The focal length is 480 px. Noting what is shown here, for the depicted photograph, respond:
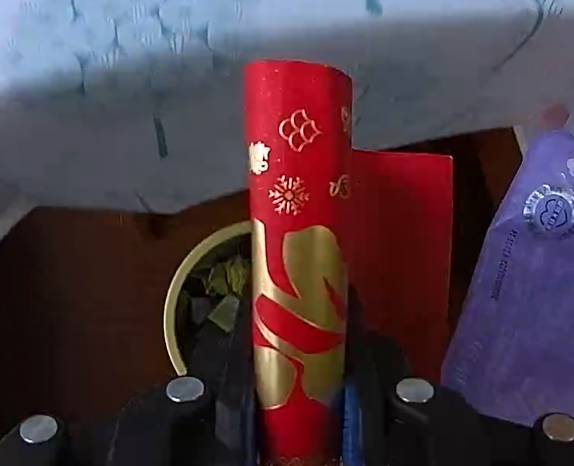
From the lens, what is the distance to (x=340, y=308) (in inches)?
3.31

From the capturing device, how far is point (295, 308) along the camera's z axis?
0.265 ft

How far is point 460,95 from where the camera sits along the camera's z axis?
26.8 cm

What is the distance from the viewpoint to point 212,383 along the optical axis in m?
0.086

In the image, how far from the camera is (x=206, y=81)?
16.7 centimetres

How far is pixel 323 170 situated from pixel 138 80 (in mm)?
102

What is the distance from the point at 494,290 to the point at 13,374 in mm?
794

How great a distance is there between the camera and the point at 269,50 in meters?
0.156

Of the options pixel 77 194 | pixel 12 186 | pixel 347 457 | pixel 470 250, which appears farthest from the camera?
pixel 470 250

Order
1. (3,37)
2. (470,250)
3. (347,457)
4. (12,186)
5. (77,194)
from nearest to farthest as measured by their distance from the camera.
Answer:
(347,457) < (3,37) < (12,186) < (77,194) < (470,250)

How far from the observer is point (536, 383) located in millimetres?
132

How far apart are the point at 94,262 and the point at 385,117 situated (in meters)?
0.619

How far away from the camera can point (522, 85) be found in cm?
27.8

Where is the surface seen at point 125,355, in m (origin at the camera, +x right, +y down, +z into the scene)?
(-0.263, 0.205, 0.735)

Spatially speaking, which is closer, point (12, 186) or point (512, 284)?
point (512, 284)

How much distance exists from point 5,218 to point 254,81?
0.883 feet

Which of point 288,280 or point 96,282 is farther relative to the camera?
point 96,282

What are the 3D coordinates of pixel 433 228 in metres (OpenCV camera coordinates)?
(0.041, -0.001, 0.131)

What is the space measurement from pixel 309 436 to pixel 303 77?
0.065 m

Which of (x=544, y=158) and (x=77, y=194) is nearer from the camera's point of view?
(x=544, y=158)

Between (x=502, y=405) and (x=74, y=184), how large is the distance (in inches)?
8.77

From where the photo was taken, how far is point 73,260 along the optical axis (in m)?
0.740

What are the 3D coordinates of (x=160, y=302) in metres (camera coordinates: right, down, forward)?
(-0.205, 0.115, 0.759)
